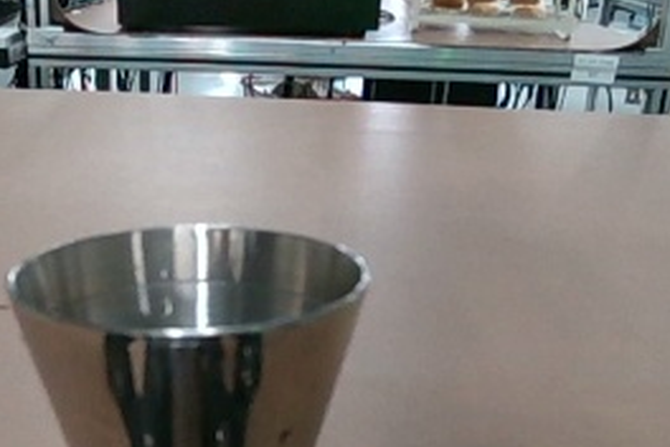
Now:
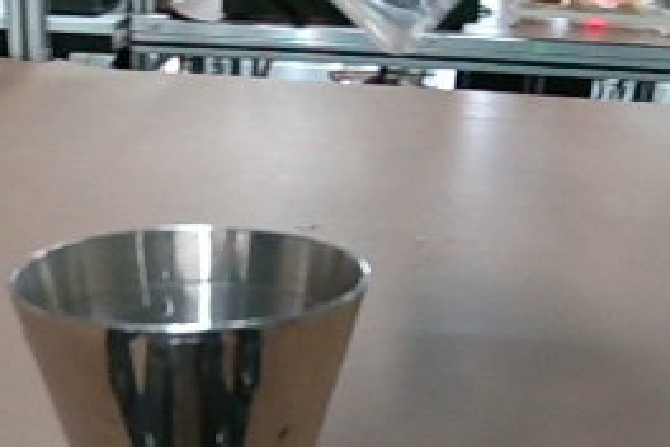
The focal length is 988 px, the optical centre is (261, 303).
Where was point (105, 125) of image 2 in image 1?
out of view
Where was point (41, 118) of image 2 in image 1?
out of view
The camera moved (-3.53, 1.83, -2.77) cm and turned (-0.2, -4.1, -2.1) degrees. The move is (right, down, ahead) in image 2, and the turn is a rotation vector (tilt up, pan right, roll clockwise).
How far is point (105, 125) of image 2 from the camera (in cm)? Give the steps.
Match in image 1: out of view, so can't triangulate
Estimated depth ≈ 97.1 cm
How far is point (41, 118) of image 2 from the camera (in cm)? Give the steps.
Match in image 1: out of view, so can't triangulate
Estimated depth ≈ 98.3 cm
